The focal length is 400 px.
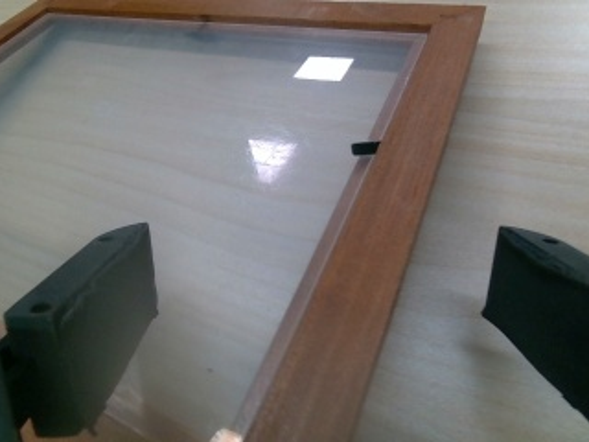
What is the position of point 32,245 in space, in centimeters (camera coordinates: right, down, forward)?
(-11.4, 1.1, 17.1)

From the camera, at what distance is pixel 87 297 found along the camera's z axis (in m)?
0.068

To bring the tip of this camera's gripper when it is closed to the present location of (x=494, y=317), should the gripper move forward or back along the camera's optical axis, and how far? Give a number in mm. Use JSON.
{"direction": "back", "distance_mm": 19}

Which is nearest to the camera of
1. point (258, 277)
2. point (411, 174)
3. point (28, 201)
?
point (411, 174)

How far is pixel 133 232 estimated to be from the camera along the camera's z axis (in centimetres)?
8.9

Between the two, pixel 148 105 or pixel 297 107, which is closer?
pixel 297 107

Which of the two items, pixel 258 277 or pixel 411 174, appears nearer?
pixel 411 174

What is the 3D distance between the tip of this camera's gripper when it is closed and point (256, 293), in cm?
3.7

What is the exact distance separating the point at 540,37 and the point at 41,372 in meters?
0.198

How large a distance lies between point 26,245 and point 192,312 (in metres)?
0.090

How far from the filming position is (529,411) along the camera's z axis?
0.106m

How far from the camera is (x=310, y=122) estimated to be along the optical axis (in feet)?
0.550

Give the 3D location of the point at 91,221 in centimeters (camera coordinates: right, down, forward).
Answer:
(-8.7, 0.0, 17.0)

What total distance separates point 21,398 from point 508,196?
0.461 ft

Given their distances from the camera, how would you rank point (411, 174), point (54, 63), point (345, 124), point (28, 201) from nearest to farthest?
point (411, 174), point (345, 124), point (28, 201), point (54, 63)

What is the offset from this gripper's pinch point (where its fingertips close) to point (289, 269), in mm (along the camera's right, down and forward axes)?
(-8, 10, 26)

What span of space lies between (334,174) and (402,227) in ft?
0.196

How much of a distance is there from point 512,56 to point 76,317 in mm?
177

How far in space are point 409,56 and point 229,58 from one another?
0.087m

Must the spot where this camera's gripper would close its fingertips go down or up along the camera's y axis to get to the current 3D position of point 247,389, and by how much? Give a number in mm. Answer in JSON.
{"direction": "down", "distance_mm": 38}

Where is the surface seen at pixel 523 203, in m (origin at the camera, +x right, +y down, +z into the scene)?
(0.075, -0.006, 0.132)

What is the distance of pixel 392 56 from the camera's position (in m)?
0.175

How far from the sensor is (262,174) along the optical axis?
0.529 ft

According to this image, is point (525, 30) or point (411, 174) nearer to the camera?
point (411, 174)

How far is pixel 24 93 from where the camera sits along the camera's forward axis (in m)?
0.228

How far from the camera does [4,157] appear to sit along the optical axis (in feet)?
0.670

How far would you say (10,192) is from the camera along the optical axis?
19.1 centimetres
